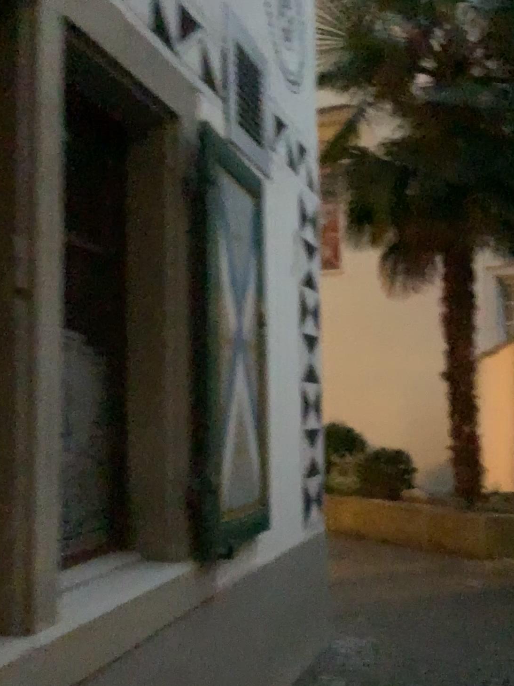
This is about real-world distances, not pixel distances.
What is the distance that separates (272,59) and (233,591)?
2.53m

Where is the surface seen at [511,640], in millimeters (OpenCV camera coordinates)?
(1374, 1606, 3992)

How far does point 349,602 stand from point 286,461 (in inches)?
66.3

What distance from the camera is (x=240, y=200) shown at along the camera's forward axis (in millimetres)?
3076

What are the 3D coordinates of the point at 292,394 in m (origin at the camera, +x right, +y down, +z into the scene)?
(0.19, 0.26, 3.87)

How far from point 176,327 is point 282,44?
209cm

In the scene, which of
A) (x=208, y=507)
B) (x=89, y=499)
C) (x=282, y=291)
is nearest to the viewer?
(x=89, y=499)

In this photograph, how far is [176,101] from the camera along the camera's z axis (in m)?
2.64

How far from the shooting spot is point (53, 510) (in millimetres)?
1845

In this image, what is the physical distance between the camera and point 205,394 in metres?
2.71

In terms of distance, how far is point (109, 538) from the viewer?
254cm

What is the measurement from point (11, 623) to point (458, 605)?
12.2ft

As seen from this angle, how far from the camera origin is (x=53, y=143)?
1.91 meters

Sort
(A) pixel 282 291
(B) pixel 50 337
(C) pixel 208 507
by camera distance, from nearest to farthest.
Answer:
(B) pixel 50 337
(C) pixel 208 507
(A) pixel 282 291

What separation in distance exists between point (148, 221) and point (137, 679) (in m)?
1.46

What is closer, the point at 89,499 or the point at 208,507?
the point at 89,499

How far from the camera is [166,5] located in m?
2.62

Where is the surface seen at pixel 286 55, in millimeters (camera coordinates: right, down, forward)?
(157, -1536, 4094)

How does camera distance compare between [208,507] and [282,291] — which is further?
[282,291]

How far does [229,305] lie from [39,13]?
50.4 inches

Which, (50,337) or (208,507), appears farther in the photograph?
(208,507)

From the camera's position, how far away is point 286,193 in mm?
3863

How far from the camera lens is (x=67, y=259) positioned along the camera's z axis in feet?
9.01
